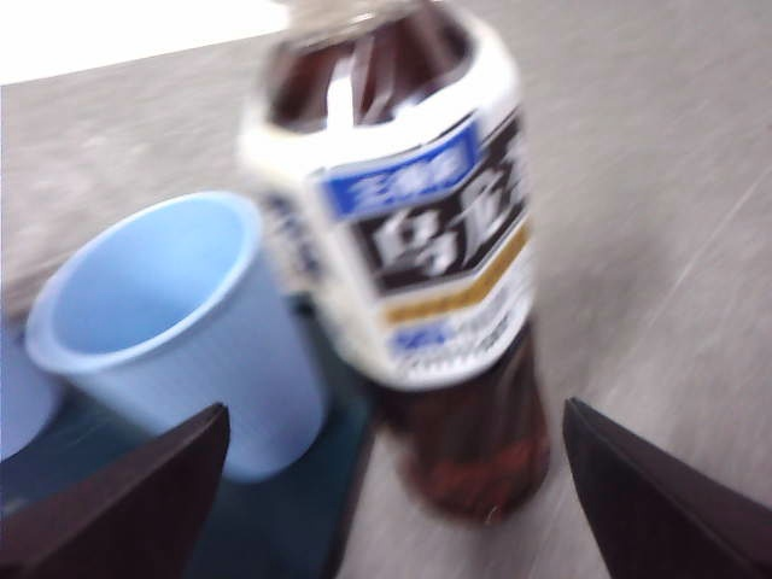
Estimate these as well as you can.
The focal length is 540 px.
1. A cursor meant for the blue cup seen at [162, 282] was placed on the bottle seen at [381, 132] by mistake. Which direction, as seen in this photo, corrects it: left or right?
Left
2. Ranked by vertical place in the image, with rank 1 nearest the top edge, which of the blue cup or the bottle seen at [381, 132] has the lower-numbered rank?
The bottle
3. For a narrow frame that holds only half the photo, right or left, which half should go in so the blue cup is included?
Left
4. Suppose a sound pulse were emitted from the camera. Which would it hit later, the blue cup or the bottle seen at [381, 132]?
The blue cup
